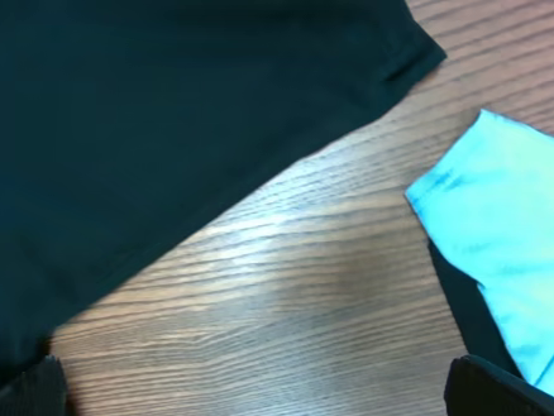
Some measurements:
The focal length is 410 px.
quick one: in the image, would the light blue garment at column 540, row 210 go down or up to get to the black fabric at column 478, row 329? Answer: Down
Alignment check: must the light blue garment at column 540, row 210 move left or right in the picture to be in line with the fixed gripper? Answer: Left
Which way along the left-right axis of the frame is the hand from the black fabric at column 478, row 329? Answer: Left
